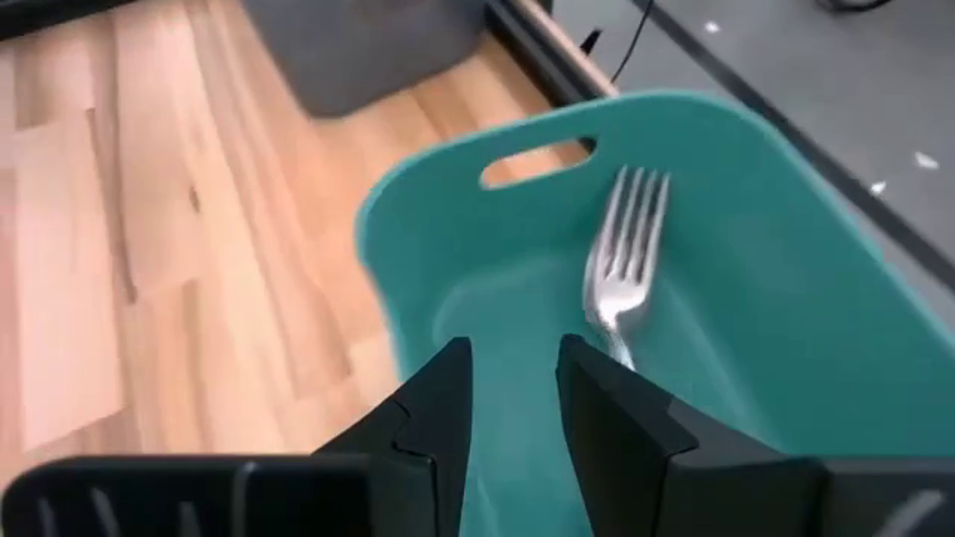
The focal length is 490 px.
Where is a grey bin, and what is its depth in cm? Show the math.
Position in the image: (352, 46)
Edges: (273, 58), (464, 58)
Size in the image = 464 - 273 = 191 px
Real size ≈ 12.4 cm
Depth = focal length · real size / size in the image = 490 · 12.4 / 191 = 31.8 cm
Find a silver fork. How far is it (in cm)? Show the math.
Position in the image: (621, 260)
Edges: (606, 338), (640, 168)
Size in the image = √((640 - 606)² + (338 - 168)²) = 173 px
Real size ≈ 6.8 cm
Depth = focal length · real size / size in the image = 490 · 6.8 / 173 = 19.3 cm
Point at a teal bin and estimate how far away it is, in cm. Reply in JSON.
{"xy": [791, 340], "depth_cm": 17.4}
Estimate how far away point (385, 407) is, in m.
0.07
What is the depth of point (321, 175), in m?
0.26
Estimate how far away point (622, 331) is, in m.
0.20
